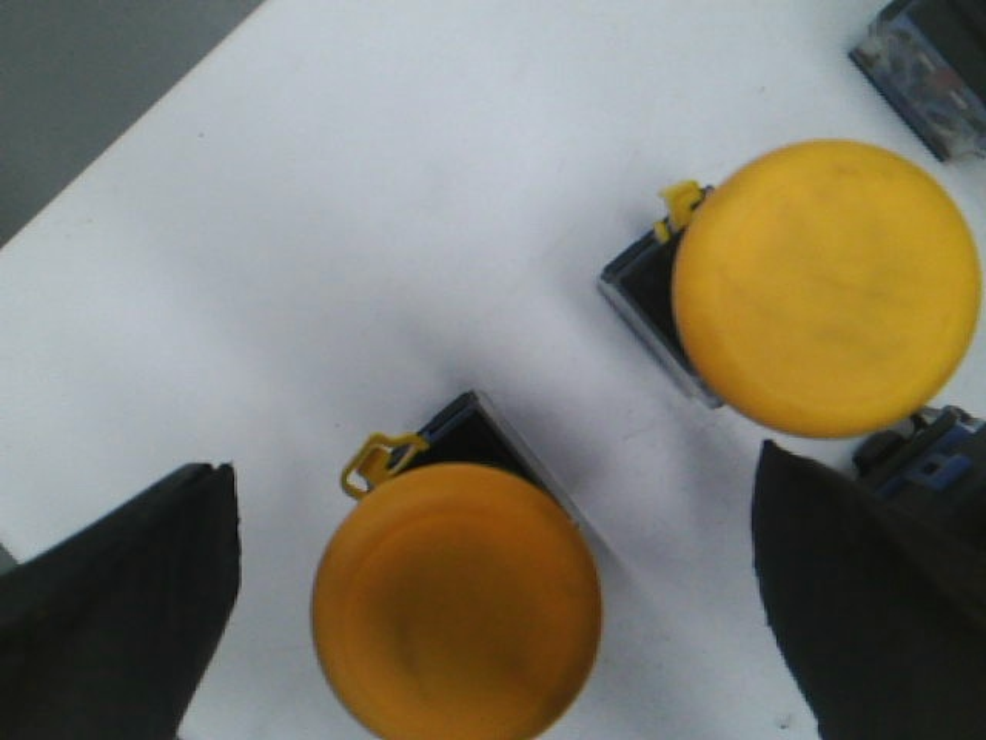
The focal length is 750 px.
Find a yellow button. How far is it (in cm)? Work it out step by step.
Location: (826, 285)
Edge pixels: (826, 141), (826, 435)
Size in pixels = 435 − 141 = 294 px
Actual size ≈ 3.7 cm
Depth = focal length × actual size ÷ size in pixels = 750 × 3.7 ÷ 294 = 9.4 cm
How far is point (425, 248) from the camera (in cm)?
16.8
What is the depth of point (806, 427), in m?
0.10
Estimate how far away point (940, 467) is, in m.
0.14
